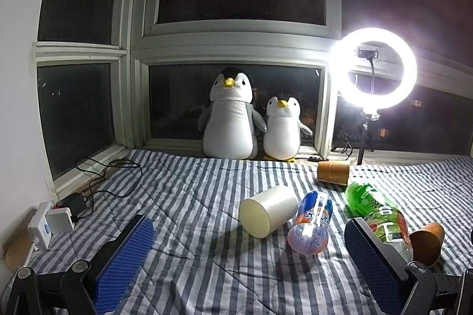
Q: From the camera's point of view, does the white paper cup near (262,213) need to move closer or farther to get to the brown cup near (335,173)?
[A] closer [B] farther
A: B
Q: For a robot that picked up the white paper cup near (262,213), which way would it carry it to reach the brown cup near (335,173), left or right in the frame?
[A] left [B] right
A: B
Q: Does the white paper cup near (262,213) come in wider than 10 cm?
[A] Yes [B] No
A: B
